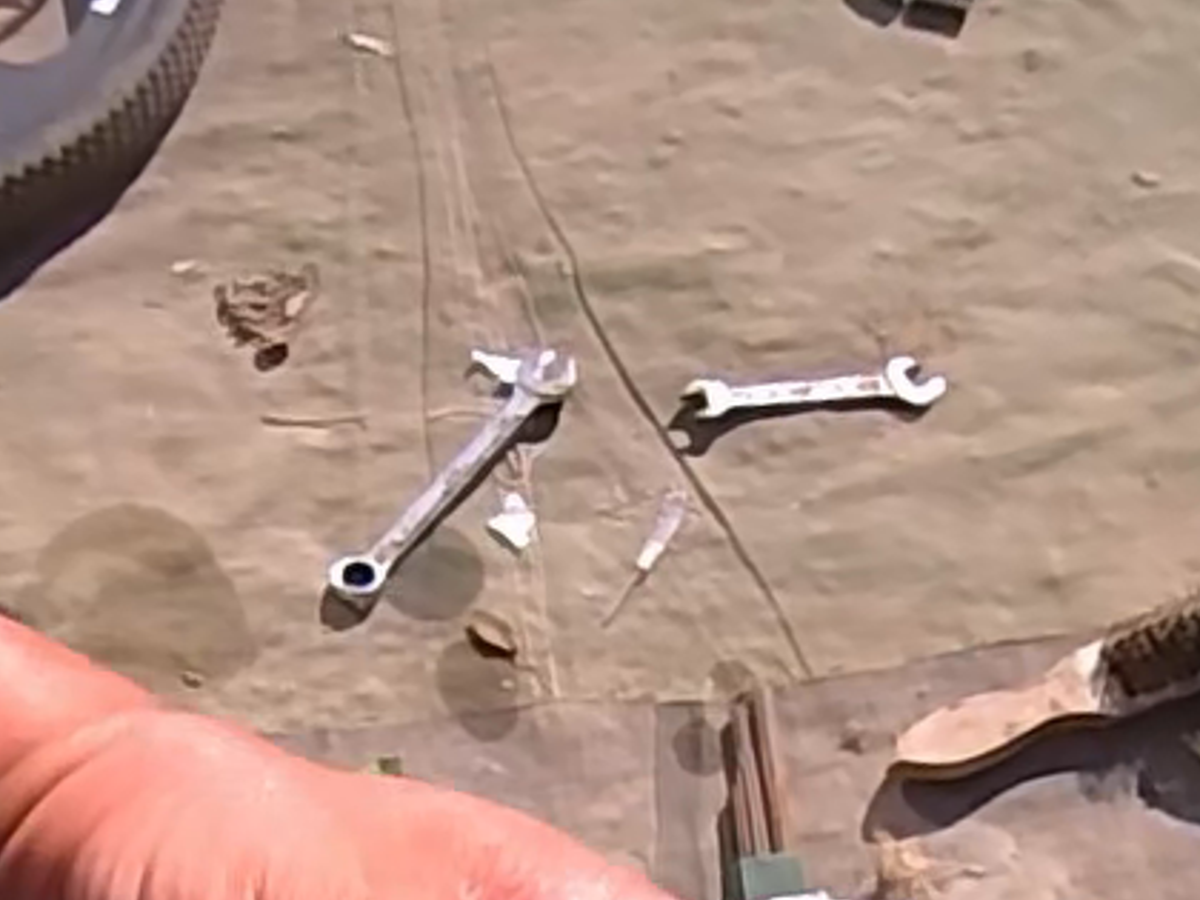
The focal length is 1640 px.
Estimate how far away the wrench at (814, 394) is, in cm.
98.4
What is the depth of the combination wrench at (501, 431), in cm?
94.0
